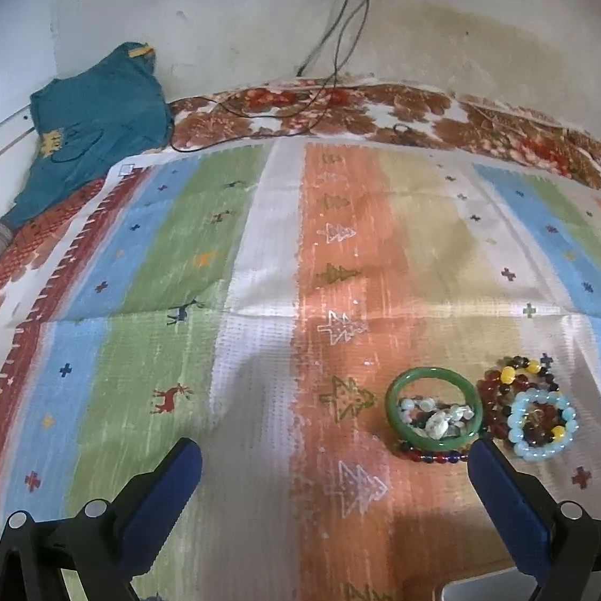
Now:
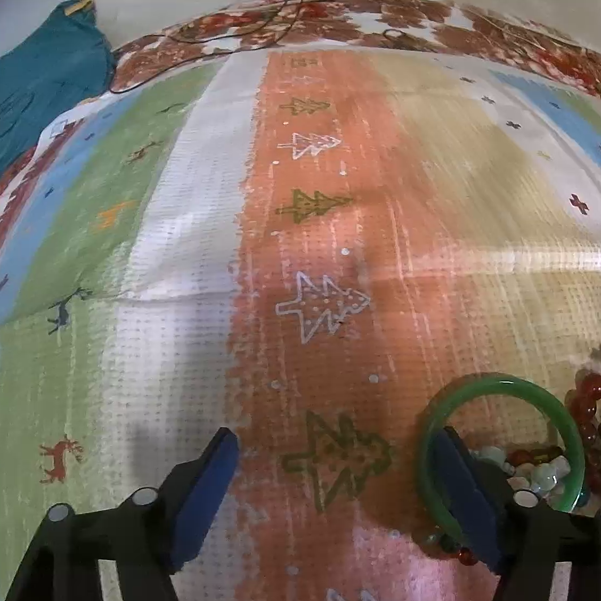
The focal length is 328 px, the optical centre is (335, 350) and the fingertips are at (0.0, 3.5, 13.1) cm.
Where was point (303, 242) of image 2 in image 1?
[333, 294]
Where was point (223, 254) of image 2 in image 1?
[288, 296]
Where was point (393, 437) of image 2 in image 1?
[375, 392]
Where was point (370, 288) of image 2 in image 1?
[367, 321]
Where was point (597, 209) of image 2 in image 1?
[523, 277]
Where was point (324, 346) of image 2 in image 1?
[342, 347]
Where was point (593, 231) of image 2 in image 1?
[513, 292]
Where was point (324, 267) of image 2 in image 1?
[343, 309]
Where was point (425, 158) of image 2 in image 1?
[406, 246]
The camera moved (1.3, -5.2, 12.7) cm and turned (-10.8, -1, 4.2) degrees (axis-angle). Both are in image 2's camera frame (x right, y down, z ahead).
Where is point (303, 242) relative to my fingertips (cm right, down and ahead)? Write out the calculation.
In image 1: (333, 294)
Lens distortion: small
With the camera's turn undone = (333, 294) rotated by (10.8, 1, -4.2) degrees = (332, 228)
Disparity in x = 332 - 303 = 29 px
Pixels from centre = 332 - 335 = -3 px
Depth = (focal length · move right - pixels from centre · move ahead) / disparity = (328 · 1.3 - (-3) · 12.7) / 29 = (426.4 - (-38.1)) / 29 = 464.5 / 29 = 16.0 cm
Right of the camera ≈ -1.6 cm
Down from the camera ≈ -5.5 cm
Offset = (right, down, depth) - fingertips = (-1.6, -5.5, 16.0) - (0.0, 3.5, 13.1) = (-1.6, -9.0, 2.9) cm
Between the fingers? no
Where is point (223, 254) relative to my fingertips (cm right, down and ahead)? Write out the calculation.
In image 1: (288, 296)
Lens distortion: too large to triangulate
Depth by eye ≈ 15.5 cm
Right of the camera ≈ -5.7 cm
Down from the camera ≈ -4.8 cm
Offset = (right, down, depth) - fingertips = (-5.7, -4.8, 15.5) - (0.0, 3.5, 13.1) = (-5.7, -8.3, 2.4) cm
Between the fingers? no
